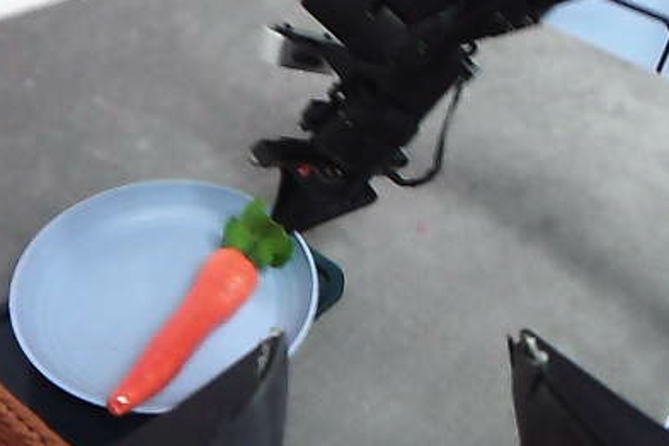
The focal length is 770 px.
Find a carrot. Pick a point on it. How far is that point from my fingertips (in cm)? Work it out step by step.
Where the fingertips would meet: at (402, 358), depth ~ 13.3 cm
Carrot: at (256, 242), depth ~ 61.0 cm
Ahead = object depth - fingertip depth = 61.0 - 13.3 = 47.7 cm
Right of the fingertips ~ -11.6 cm
Down from the fingertips ~ 0.5 cm
Total distance = sqrt(ahead**2 + right**2 + down**2) = sqrt(47.7**2 + (-11.6)**2 + 0.5**2) = 49.1 cm
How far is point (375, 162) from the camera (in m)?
0.551
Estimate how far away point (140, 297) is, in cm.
58.1
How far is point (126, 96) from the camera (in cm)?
78.4
